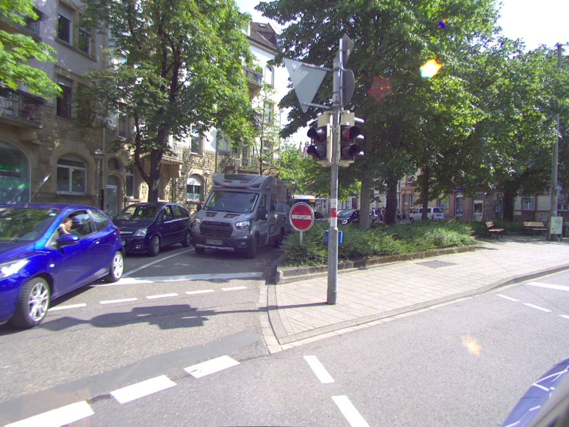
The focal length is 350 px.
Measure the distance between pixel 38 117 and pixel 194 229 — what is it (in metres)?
10.6

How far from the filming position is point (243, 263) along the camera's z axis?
9737 mm

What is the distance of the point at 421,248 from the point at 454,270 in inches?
89.4

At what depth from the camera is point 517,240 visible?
17753 millimetres

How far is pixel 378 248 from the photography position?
990cm

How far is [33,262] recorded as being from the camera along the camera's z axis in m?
4.03

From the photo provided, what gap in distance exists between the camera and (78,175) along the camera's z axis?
1914 cm

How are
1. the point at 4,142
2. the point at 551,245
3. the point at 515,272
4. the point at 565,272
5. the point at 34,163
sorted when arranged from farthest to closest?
the point at 551,245, the point at 34,163, the point at 4,142, the point at 565,272, the point at 515,272

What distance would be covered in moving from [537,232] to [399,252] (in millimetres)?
17809

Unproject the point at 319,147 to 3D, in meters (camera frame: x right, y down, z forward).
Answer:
(0.55, -1.00, 5.58)

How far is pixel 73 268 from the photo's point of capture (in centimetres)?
482

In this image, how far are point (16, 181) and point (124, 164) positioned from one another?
22.3 feet

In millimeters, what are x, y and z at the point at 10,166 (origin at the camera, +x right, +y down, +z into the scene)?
(-12859, -2117, 15695)

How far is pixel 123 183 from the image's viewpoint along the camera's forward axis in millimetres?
20713

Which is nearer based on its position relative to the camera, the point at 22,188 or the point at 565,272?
the point at 565,272

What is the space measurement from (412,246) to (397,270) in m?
2.49

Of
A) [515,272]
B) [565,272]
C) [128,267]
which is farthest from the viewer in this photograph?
[565,272]

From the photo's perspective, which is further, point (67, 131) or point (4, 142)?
point (67, 131)

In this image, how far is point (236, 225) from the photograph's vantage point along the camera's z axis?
1010 centimetres

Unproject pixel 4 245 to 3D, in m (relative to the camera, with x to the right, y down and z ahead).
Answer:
(-3.32, 0.37, 3.97)

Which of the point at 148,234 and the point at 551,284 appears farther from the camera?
the point at 148,234

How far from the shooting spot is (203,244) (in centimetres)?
1015

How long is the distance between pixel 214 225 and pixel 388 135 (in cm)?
907
